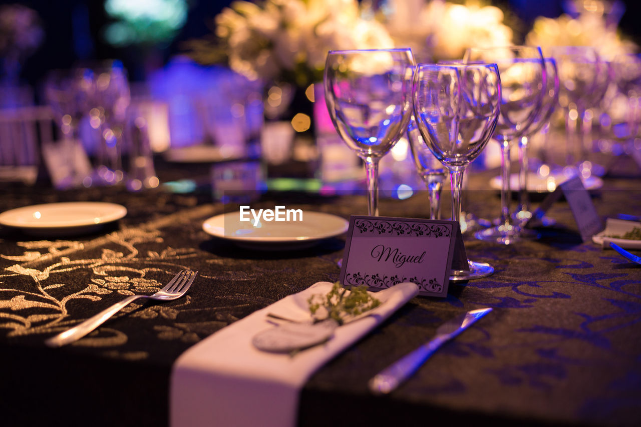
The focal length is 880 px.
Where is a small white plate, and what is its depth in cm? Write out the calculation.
Pixel: (276, 231)
Opposite edges: (205, 231), (346, 230)
Size in the image = √((346 − 205)² + (231 − 230)²) = 141 px
Physical size ≈ 16.3 cm
Depth = focal length × physical size / size in the image = 880 × 16.3 / 141 = 101.7 cm
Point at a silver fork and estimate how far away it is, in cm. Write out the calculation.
Pixel: (104, 315)
Opposite edges: (47, 344), (197, 274)
Size in the image = √((197 − 47)² + (344 − 274)²) = 166 px
Physical size ≈ 13.9 cm
Depth = focal length × physical size / size in the image = 880 × 13.9 / 166 = 73.7 cm
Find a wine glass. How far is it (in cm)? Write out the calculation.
Pixel: (456, 123)
Opposite edges: (452, 64), (468, 280)
Size in the image = √((468 − 452)² + (280 − 64)²) = 217 px
Physical size ≈ 19.2 cm
Depth = focal length × physical size / size in the image = 880 × 19.2 / 217 = 77.9 cm
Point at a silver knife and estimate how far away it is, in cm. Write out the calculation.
Pixel: (421, 353)
Opposite edges: (372, 391), (489, 308)
Size in the image = √((489 − 372)² + (391 − 308)²) = 143 px
Physical size ≈ 10.4 cm
Depth = focal length × physical size / size in the image = 880 × 10.4 / 143 = 64.0 cm
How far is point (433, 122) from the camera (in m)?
0.788
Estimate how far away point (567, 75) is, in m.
1.285
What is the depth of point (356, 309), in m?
0.709
